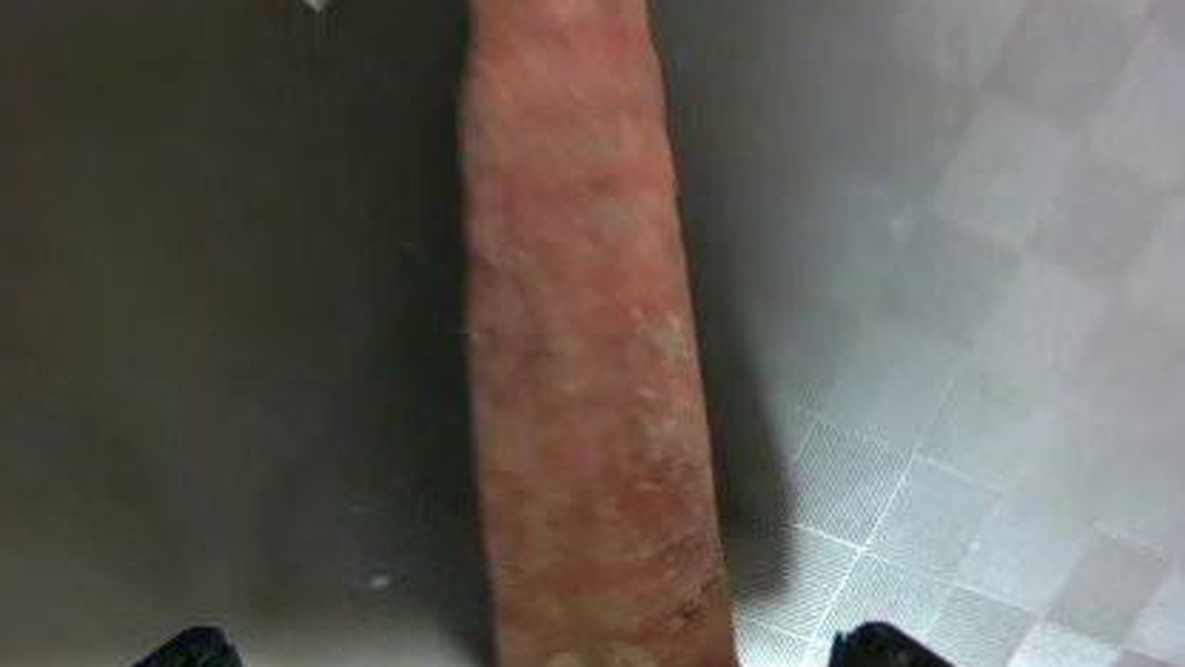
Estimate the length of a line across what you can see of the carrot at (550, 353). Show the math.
Real span ≈ 2.1 cm
Opposite edges: (472, 362), (693, 338)
Span in the image = √((693 - 472)² + (362 - 338)²) = 222 px
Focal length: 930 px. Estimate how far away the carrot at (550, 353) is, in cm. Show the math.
Depth = focal length × real span / span in the image = 930 × 2.1 / 222 = 8.8 cm
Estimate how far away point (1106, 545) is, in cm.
11.1
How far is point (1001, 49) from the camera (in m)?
0.10
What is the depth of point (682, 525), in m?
0.09
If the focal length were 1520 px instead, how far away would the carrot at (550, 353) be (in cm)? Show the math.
Depth = focal length × real span / span in the image = 1520 × 2.1 / 222 = 14.4 cm
